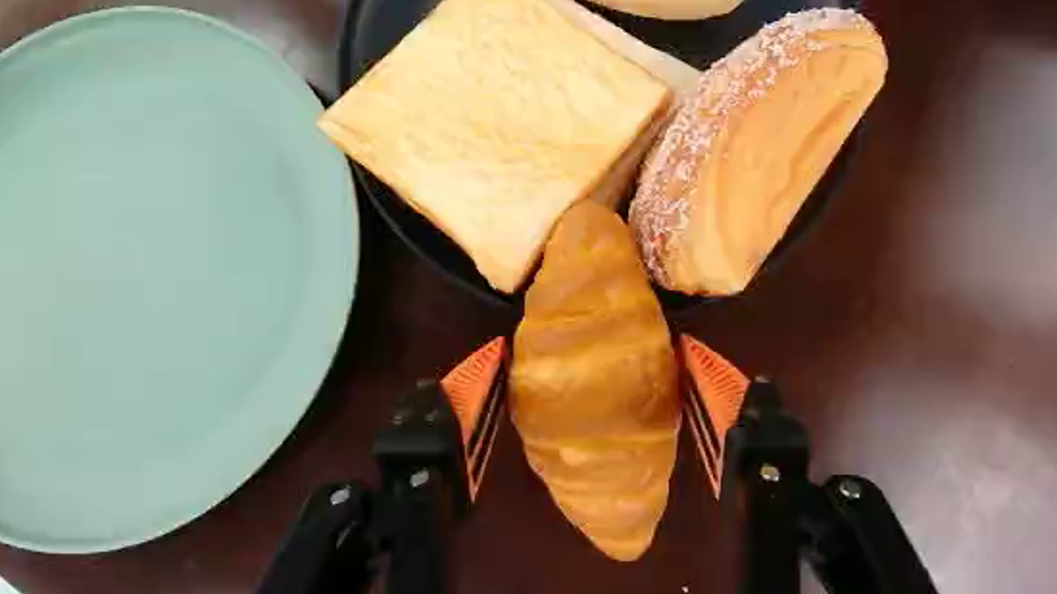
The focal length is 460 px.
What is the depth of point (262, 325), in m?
0.216
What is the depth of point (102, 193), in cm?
22.7
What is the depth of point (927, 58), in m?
0.238
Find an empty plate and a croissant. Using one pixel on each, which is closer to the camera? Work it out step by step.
Empty plate: pixel (141, 283), depth ≈ 22.1 cm
Croissant: pixel (596, 418), depth ≈ 15.6 cm
Compare the depths: 15.6 < 22.1
Closer to the camera: croissant
